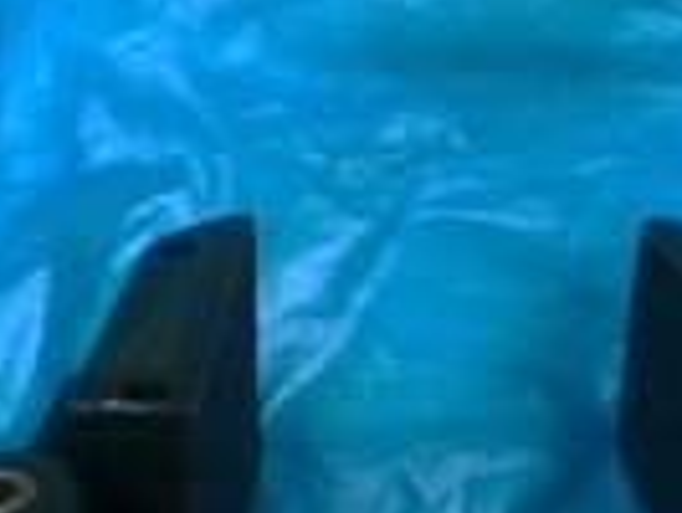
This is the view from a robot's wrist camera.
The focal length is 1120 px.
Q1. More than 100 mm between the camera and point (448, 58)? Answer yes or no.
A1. yes

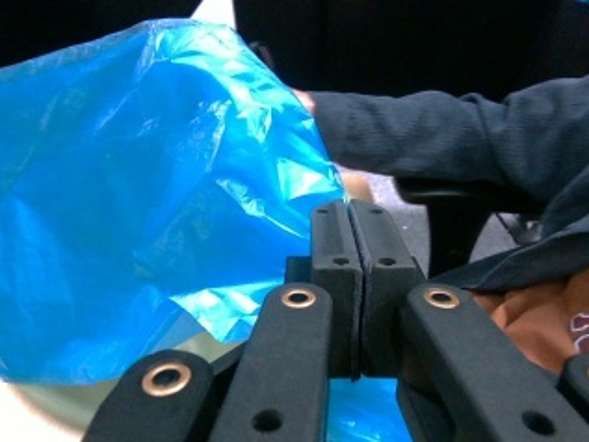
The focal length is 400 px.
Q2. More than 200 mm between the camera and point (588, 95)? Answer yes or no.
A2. yes

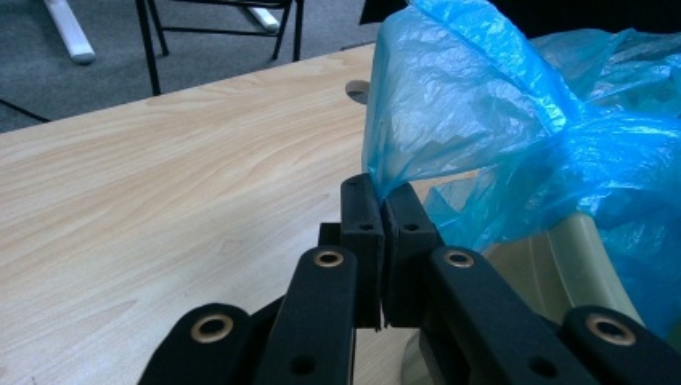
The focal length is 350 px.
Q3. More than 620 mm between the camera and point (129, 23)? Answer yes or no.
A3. yes

